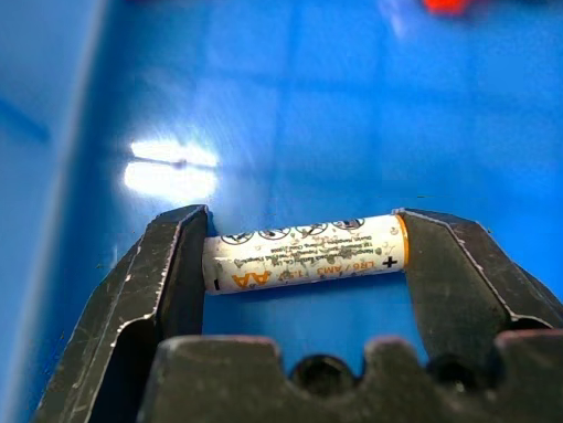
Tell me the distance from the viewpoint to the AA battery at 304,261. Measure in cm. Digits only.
9.9
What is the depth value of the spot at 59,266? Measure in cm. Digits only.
9.6
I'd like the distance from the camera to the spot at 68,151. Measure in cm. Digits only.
10.5
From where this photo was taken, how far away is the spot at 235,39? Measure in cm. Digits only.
11.7
